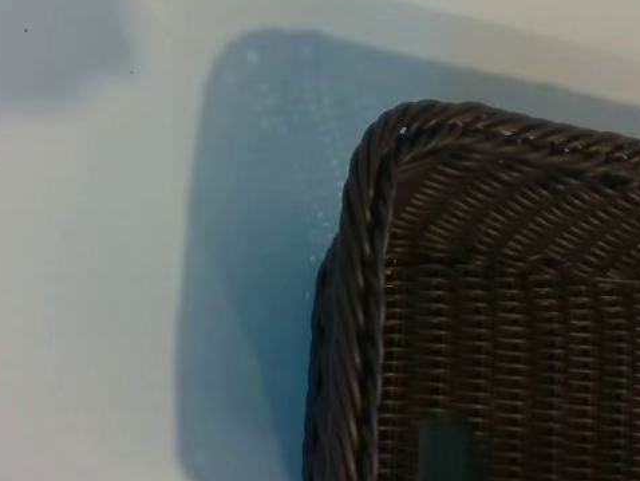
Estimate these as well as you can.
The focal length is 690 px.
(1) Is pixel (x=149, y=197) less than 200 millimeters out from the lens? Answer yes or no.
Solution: no
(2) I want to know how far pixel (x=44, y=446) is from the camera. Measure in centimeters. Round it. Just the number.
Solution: 26
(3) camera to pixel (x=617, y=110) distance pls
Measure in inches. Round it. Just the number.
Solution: 15
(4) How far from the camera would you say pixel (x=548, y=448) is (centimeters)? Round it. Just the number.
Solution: 32
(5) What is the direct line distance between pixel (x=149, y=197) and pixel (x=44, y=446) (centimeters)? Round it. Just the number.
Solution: 10
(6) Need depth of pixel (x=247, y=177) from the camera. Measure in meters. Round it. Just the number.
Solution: 0.30
